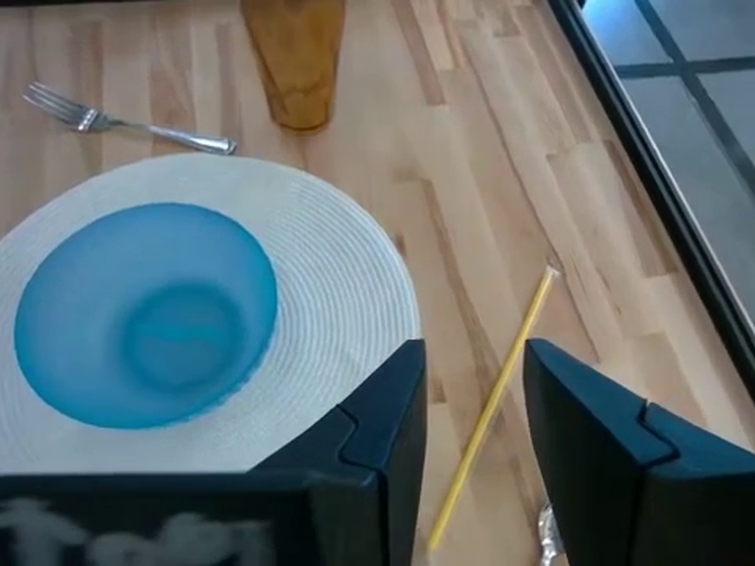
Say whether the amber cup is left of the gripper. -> yep
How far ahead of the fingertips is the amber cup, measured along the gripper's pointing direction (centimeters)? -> That'd be 34.4 cm.
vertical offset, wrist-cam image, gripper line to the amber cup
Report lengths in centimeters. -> Looks like 10.1 cm up.
